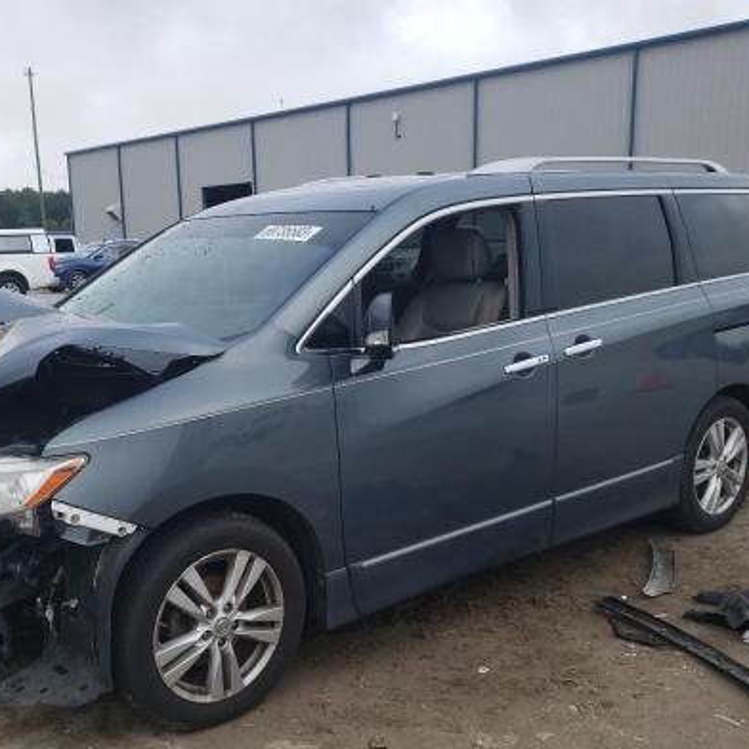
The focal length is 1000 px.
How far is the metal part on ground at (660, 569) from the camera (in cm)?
487.5
